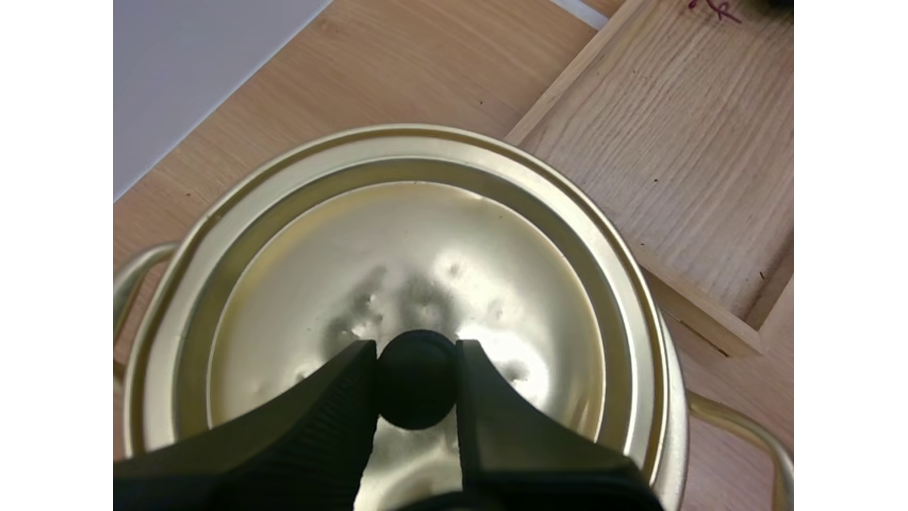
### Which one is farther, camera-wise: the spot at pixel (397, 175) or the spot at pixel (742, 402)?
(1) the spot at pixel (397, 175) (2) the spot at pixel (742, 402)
2

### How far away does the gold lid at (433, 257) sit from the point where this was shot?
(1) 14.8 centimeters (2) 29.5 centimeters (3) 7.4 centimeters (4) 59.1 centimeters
1

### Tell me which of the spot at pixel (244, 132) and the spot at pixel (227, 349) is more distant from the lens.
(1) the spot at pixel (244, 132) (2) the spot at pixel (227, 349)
1

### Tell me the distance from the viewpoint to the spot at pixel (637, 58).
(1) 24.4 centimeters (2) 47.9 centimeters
1

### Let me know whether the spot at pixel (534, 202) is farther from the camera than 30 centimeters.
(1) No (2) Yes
1

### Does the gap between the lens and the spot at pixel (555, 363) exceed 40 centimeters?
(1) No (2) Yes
1

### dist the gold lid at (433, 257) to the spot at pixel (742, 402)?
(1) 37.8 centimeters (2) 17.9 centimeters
2

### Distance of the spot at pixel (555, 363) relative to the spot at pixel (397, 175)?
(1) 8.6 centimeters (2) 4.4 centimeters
1

